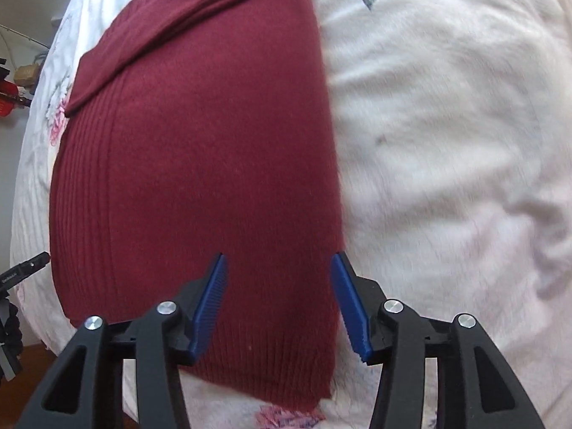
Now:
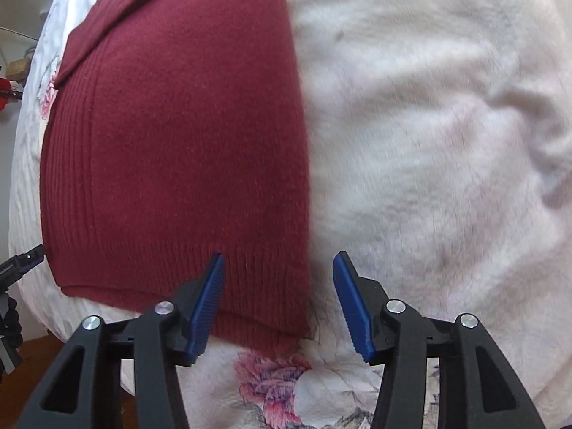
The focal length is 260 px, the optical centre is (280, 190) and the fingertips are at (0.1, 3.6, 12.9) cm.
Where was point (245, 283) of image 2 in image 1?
[273, 356]
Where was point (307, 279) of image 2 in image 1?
[332, 358]
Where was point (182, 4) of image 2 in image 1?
[207, 59]
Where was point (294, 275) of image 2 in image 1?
[320, 355]
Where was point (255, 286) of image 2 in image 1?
[283, 359]
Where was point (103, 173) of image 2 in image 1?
[123, 230]
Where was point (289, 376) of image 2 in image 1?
[305, 424]
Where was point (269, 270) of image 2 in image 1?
[298, 349]
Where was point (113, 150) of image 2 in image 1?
[134, 210]
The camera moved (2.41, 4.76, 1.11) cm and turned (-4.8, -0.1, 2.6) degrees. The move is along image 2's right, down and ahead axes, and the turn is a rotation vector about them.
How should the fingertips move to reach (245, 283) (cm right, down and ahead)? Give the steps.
Match in image 1: (273, 356)
Lens distortion: too large to triangulate
Depth: about 16.1 cm
Right of the camera: about -2.3 cm
Down from the camera: about 6.0 cm
Offset = (right, down, depth) - fingertips = (-2.3, 6.0, 16.1) - (0.1, 3.6, 12.9) = (-2.4, 2.4, 3.2) cm
Is that point where the fingertips would close? no
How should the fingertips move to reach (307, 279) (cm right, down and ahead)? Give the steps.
Match in image 1: (332, 358)
Lens distortion: too large to triangulate
Depth: about 14.2 cm
Right of the camera: about 1.6 cm
Down from the camera: about 5.0 cm
Offset = (right, down, depth) - fingertips = (1.6, 5.0, 14.2) - (0.1, 3.6, 12.9) = (1.5, 1.4, 1.3) cm
Is that point where the fingertips would close? maybe
